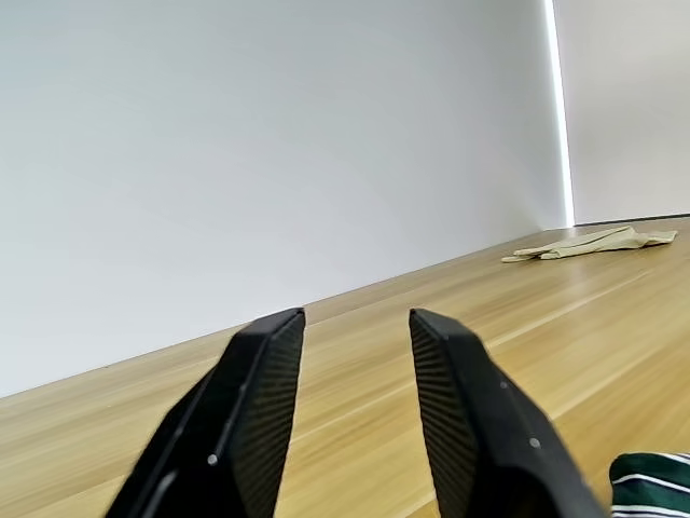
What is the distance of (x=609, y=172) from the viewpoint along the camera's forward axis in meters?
0.934

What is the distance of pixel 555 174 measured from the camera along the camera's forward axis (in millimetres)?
1013

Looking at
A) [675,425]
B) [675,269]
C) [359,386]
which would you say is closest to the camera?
[675,425]

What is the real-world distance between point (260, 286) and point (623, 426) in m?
0.597

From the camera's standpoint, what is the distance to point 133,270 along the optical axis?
0.575 m

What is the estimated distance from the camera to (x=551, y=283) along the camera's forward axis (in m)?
0.533

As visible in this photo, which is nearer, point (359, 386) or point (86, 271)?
point (359, 386)

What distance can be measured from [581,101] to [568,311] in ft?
2.858

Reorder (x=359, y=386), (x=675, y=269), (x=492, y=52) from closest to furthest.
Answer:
(x=359, y=386), (x=675, y=269), (x=492, y=52)

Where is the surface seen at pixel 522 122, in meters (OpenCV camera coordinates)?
(0.495, -0.460, 0.938)

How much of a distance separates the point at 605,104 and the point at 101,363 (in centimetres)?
134.5

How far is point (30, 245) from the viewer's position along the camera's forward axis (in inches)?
20.01

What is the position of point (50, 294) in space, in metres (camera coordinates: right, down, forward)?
(-0.485, 0.018, 0.527)

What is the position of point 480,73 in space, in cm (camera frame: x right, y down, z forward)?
(34.4, -55.0, 86.1)

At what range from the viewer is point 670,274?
44.8 cm

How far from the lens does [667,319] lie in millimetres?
332

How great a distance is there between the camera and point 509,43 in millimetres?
891

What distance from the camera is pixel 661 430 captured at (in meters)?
0.199

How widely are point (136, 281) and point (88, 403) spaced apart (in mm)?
222

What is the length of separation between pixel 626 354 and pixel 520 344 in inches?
3.41

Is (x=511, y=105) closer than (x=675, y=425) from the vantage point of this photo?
No

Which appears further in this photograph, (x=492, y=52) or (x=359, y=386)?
(x=492, y=52)

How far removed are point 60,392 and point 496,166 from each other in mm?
1068
